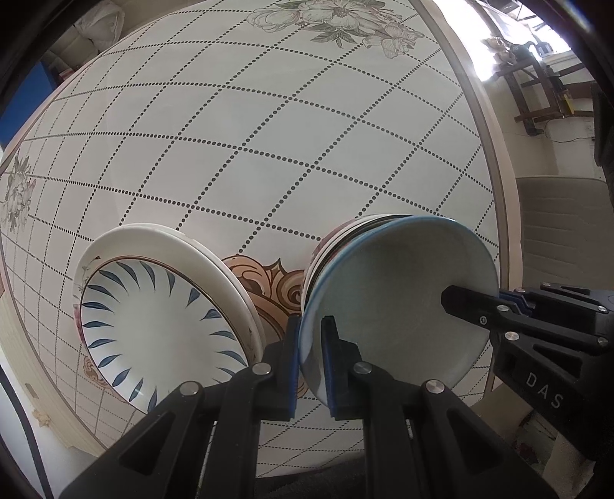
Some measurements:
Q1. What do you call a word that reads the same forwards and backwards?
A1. A palindrome

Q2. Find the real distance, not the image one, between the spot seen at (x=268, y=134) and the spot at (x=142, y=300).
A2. 18.1 cm

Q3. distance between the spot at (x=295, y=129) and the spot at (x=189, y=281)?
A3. 14.7 cm

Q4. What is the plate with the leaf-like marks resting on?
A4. Other stacked dishes

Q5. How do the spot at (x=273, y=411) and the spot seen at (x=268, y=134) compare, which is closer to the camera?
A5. the spot at (x=273, y=411)

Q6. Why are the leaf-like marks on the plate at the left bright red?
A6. Those leaf-like marks are actually blue, not red.

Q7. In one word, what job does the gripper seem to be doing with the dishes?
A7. Stacking

